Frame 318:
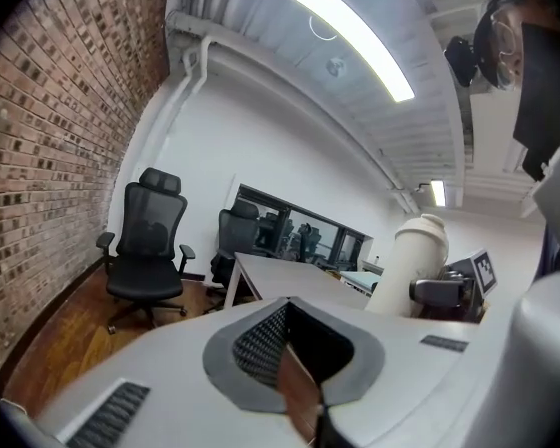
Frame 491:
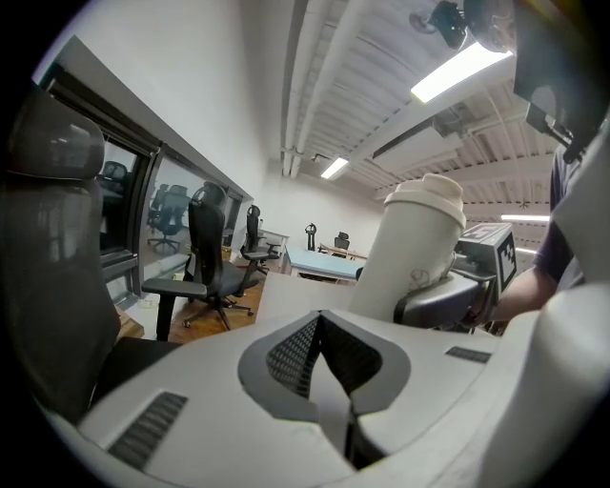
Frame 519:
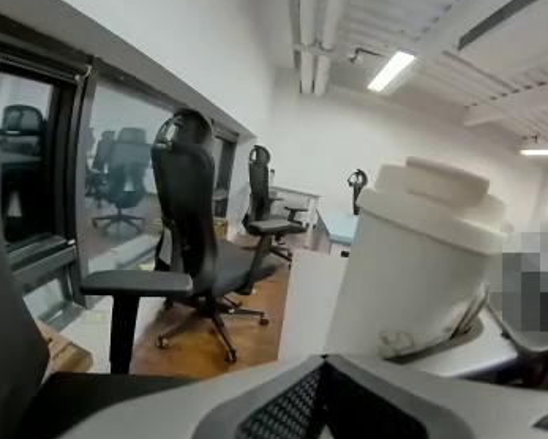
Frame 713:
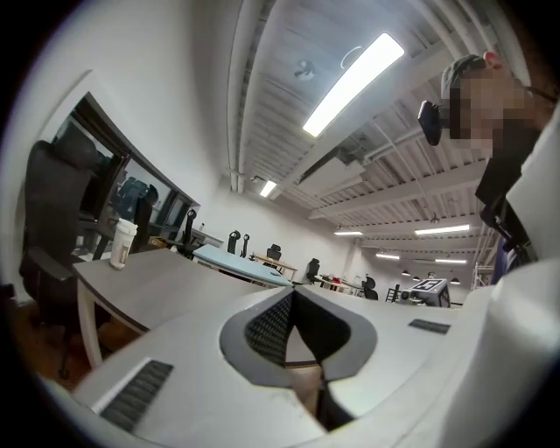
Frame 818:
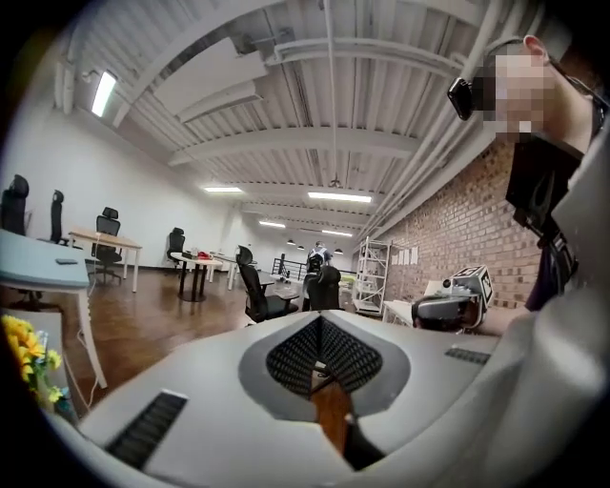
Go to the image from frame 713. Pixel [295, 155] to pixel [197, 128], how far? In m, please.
roughly 1.84m
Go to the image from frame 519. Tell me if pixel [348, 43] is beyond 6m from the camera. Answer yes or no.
no
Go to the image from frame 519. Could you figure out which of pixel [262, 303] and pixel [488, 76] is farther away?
pixel [488, 76]
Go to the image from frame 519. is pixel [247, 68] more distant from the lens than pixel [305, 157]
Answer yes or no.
no
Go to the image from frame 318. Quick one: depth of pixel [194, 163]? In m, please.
roughly 1.48m
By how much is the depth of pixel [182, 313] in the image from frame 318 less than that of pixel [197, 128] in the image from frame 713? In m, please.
0.41m
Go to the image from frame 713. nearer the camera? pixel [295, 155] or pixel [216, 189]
pixel [295, 155]
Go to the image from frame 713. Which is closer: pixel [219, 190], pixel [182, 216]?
pixel [182, 216]
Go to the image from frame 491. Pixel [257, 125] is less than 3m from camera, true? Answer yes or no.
yes
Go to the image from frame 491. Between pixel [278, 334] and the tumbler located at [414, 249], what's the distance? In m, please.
roughly 0.12m
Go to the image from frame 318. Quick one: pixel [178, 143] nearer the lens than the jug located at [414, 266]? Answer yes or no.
no
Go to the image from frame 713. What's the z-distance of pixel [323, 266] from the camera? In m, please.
roughly 5.36m
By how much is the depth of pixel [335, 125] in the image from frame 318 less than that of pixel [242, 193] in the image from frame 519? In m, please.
1.93m
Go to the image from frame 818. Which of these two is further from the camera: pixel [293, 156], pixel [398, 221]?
pixel [398, 221]
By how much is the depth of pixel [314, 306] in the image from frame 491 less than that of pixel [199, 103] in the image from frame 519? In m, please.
1.21m
